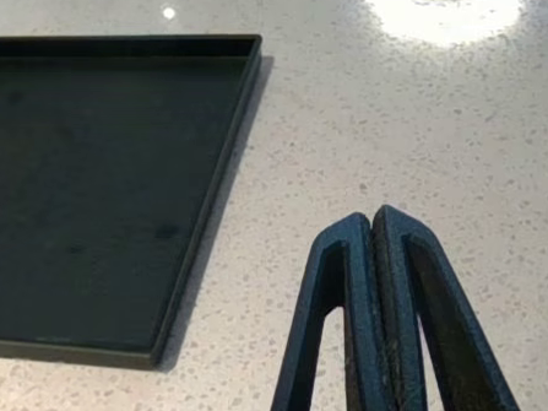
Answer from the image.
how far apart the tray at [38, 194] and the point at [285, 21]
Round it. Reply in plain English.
The 3D distance between the tray at [38, 194] and the point at [285, 21] comes to 21 centimeters.
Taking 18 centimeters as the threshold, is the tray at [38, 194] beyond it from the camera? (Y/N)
Y
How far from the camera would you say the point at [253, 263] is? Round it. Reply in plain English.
The range from the camera to the point at [253, 263] is 39 centimeters.
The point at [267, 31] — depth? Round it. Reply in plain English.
The camera sees the point at [267, 31] at a depth of 54 centimeters.
